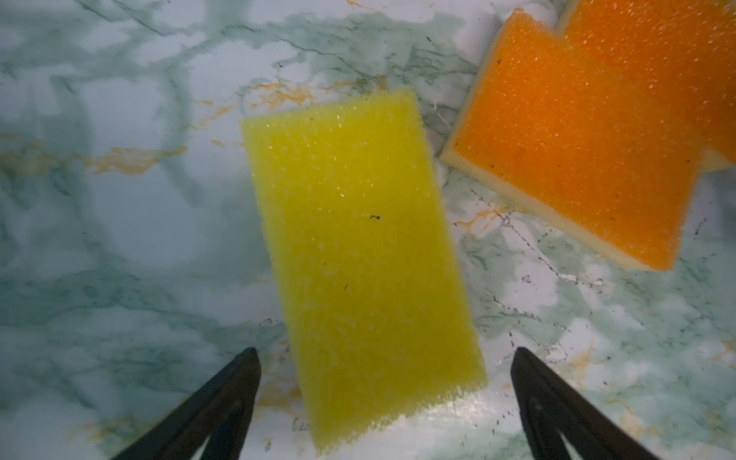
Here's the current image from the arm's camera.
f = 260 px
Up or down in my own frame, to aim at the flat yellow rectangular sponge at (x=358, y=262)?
up
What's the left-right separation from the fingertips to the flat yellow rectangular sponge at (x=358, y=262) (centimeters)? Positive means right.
-0.8
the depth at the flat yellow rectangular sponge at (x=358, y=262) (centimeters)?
10.0
